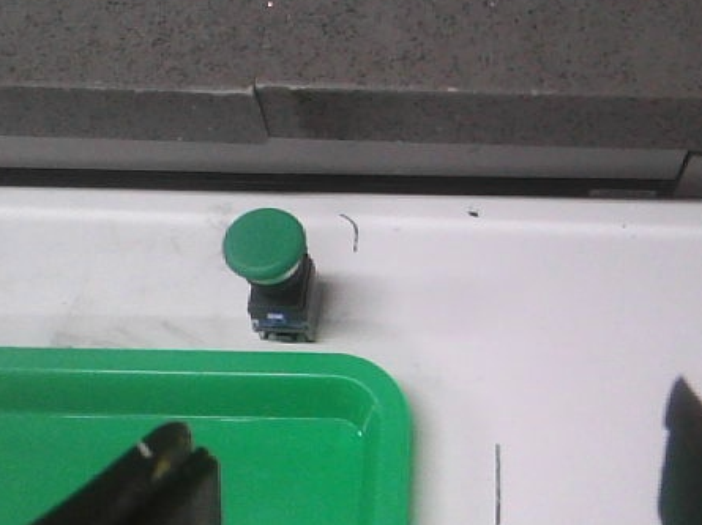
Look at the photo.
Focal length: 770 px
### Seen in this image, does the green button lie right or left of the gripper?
left

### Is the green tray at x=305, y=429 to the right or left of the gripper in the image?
left

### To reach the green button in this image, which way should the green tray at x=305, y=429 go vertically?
up

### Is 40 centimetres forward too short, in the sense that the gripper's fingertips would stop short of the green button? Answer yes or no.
no

